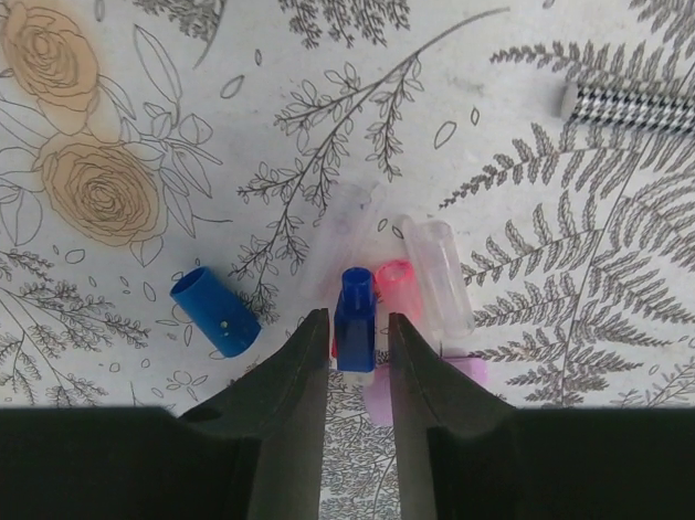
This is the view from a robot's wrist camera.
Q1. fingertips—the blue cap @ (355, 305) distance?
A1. Approx. 0.8 cm.

